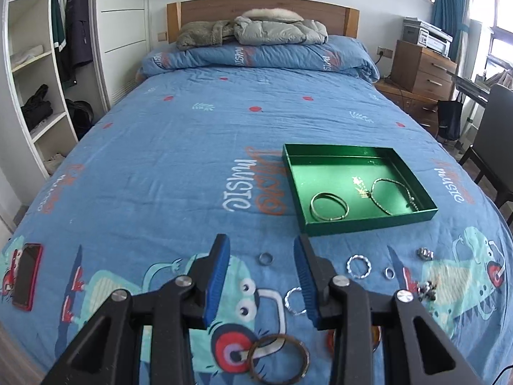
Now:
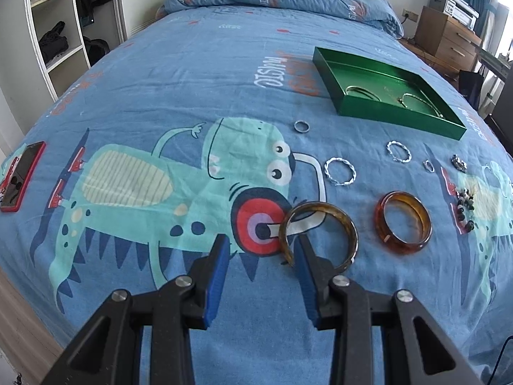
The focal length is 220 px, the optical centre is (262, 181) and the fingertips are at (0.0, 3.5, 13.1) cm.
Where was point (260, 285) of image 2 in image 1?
out of view
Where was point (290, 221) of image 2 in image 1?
[256, 348]
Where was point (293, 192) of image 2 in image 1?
[258, 325]
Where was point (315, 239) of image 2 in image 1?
[276, 360]
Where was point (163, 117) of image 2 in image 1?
[145, 249]
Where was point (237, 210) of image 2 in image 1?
[215, 341]
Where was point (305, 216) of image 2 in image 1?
[268, 343]
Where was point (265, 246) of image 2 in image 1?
[238, 367]
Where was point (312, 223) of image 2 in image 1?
[274, 348]
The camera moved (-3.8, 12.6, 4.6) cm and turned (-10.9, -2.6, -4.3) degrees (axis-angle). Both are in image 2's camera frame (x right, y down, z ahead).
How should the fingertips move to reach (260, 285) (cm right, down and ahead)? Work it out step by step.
Match in image 1: out of view, so can't triangulate
Estimated depth ≈ 17.1 cm
Right of the camera ≈ -0.1 cm
Down from the camera ≈ 8.7 cm
Offset = (right, down, depth) - fingertips = (-0.1, 8.7, 17.1) - (0.0, 3.5, 13.1) = (-0.1, 5.2, 4.0) cm
Between the fingers? no
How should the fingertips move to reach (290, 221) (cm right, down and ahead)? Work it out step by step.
Match in image 1: (256, 348)
Lens distortion: too large to triangulate
Estimated depth ≈ 20.8 cm
Right of the camera = (x - centre x) × depth / focal length = (290 - 262) × 20.8 / 220 = 2.6 cm
Down from the camera = (y - centre y) × depth / focal length = (221 - 181) × 20.8 / 220 = 3.8 cm
Offset = (right, down, depth) - fingertips = (2.6, 3.8, 20.8) - (0.0, 3.5, 13.1) = (2.6, 0.3, 7.7) cm
Between the fingers? no
